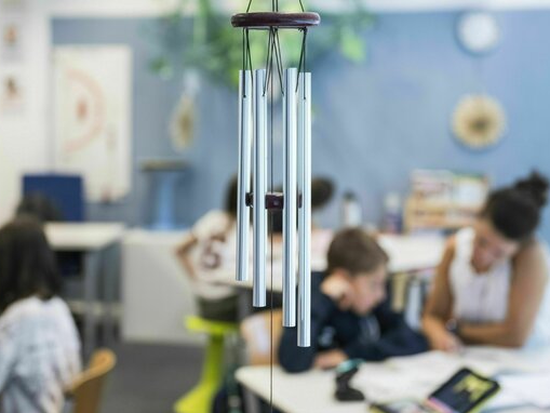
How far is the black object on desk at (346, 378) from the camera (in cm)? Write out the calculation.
Edge pixels: (349, 359), (349, 402)
True size ≈ 13.1 cm
Size in the image = 402 − 359 = 43 px
Focal length ≈ 1020 px
Depth = focal length × true size ÷ size in the image = 1020 × 13.1 ÷ 43 = 310.7 cm
